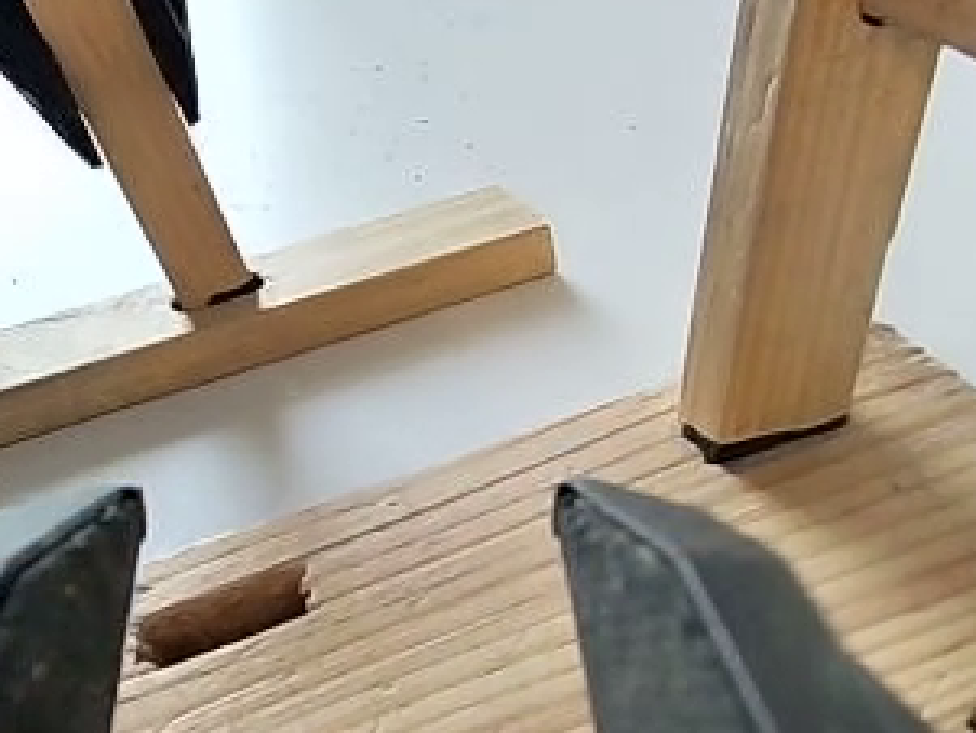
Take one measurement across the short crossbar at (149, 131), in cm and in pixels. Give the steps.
Physical size ≈ 2.5 cm
Edges: (102, 154), (181, 116)
Size in pixels = √((181 − 102)² + (154 − 116)²) = 88 px
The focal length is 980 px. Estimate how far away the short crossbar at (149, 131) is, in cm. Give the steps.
Depth = focal length × physical size ÷ size in pixels = 980 × 2.5 ÷ 88 = 27.8 cm
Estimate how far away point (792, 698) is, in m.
0.064
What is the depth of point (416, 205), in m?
0.366
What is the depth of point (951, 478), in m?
0.207
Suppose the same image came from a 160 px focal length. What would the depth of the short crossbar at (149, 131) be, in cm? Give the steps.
Depth = focal length × physical size ÷ size in pixels = 160 × 2.5 ÷ 88 = 4.5 cm
